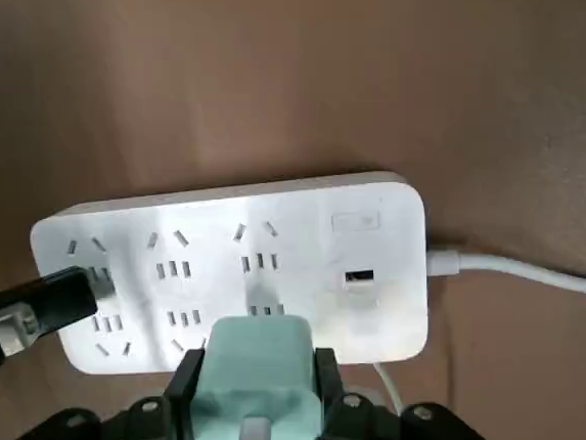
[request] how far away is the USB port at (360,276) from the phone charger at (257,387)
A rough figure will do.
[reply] Estimated: 3in.
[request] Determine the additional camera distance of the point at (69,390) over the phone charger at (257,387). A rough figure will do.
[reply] Close to 5in.
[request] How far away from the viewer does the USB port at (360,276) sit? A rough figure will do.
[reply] 7in from the camera.
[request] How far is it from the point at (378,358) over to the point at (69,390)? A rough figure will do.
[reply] Straight line: 8in.
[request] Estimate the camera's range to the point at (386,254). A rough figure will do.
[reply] It's roughly 7in from the lens.
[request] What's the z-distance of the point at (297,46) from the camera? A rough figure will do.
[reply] About 7in from the camera.
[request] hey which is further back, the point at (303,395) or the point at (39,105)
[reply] The point at (39,105) is the farther one.
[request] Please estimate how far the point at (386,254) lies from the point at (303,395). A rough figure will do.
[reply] Around 3in.
